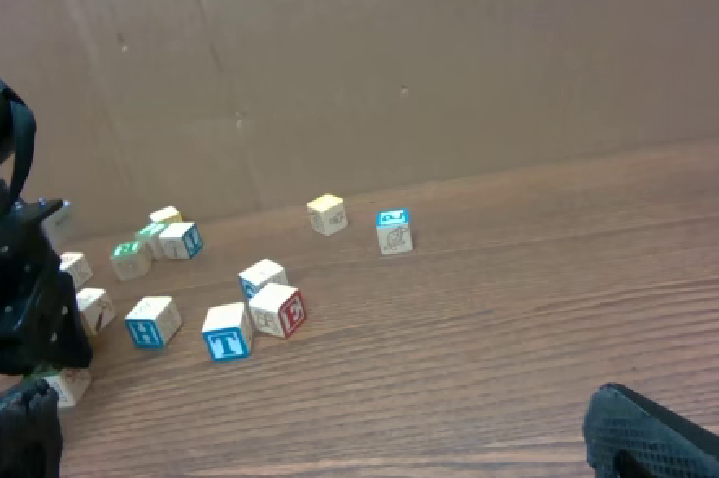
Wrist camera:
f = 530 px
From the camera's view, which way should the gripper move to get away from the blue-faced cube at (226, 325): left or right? right
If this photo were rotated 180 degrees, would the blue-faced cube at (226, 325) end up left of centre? no
